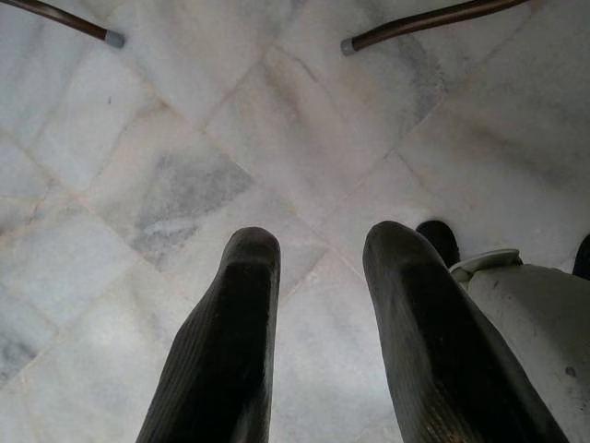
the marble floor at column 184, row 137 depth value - 69.7 cm
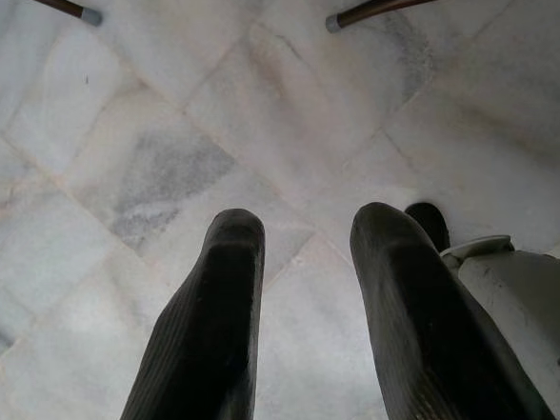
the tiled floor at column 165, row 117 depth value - 69.3 cm
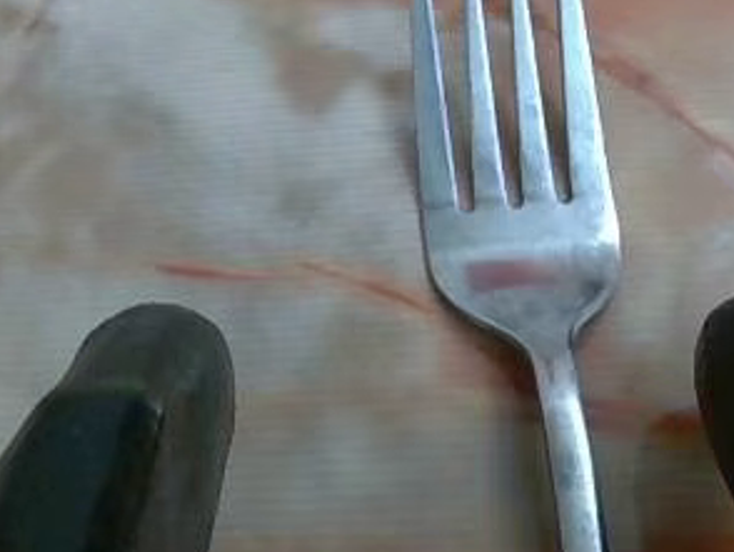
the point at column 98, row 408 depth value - 7.2 cm
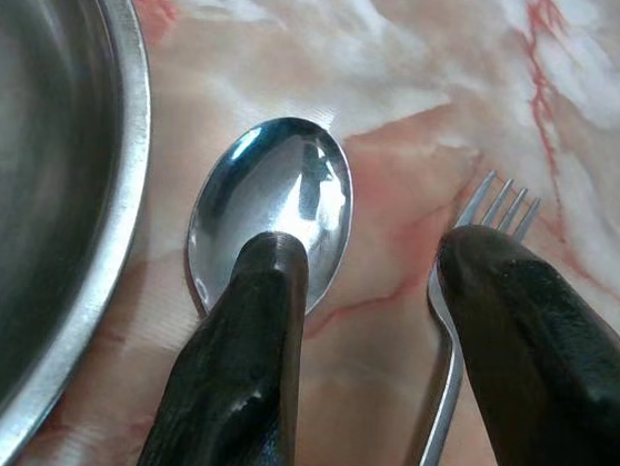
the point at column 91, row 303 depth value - 7.6 cm
